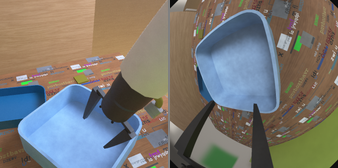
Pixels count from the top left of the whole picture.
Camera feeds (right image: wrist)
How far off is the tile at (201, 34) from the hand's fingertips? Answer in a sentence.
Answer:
The gap between the jaw tips and the tile at (201, 34) is about 39.8 cm.
